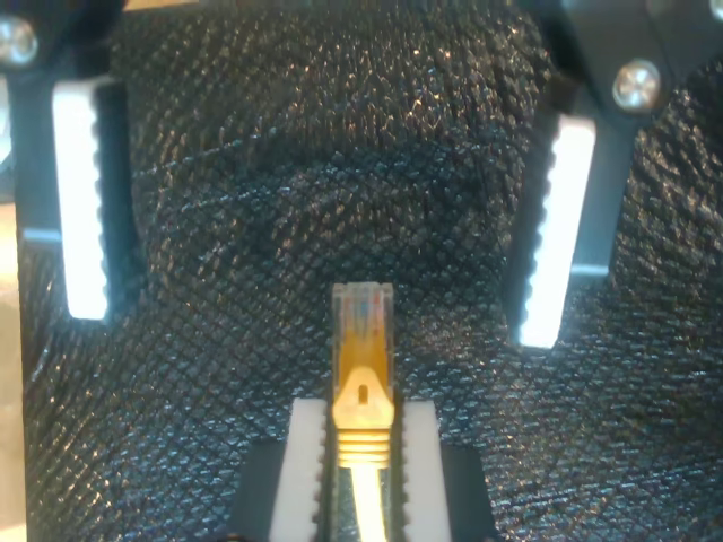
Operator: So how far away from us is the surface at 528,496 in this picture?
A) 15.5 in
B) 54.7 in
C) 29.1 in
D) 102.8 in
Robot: A
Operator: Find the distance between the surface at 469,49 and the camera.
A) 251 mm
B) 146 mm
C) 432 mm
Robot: C
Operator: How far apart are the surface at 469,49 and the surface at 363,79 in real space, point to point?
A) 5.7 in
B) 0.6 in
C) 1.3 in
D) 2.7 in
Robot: D
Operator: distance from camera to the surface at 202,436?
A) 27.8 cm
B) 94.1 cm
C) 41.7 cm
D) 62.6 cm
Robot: C
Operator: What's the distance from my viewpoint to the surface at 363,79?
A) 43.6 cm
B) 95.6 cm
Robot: A
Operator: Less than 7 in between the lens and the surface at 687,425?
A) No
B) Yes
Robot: A
